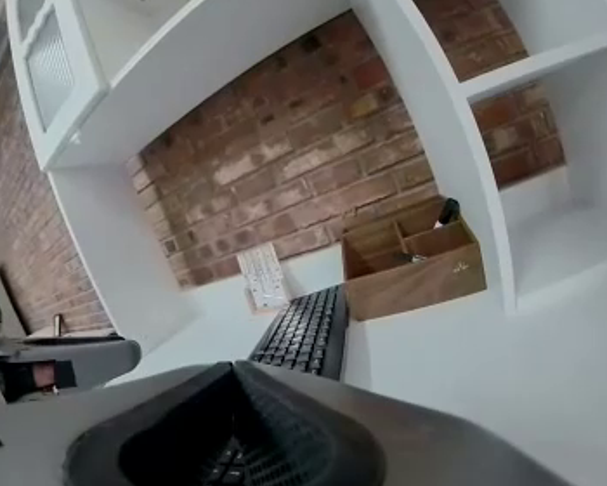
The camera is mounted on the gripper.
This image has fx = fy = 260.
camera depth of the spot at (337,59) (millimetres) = 517
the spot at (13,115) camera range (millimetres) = 789
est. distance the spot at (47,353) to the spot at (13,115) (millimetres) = 1750
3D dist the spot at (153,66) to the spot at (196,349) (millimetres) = 556
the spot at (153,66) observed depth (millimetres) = 327
